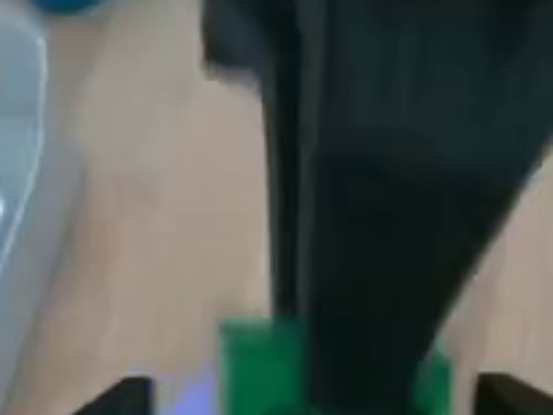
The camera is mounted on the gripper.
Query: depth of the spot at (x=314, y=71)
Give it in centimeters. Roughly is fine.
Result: 11 centimeters
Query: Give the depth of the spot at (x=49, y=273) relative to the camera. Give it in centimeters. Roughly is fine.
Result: 35 centimeters
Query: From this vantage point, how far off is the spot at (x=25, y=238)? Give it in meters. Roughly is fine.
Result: 0.31 meters
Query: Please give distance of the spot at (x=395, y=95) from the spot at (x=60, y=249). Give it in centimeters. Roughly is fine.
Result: 27 centimeters
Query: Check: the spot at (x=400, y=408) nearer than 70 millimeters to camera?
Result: No
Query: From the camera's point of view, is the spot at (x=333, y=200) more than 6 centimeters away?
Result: Yes
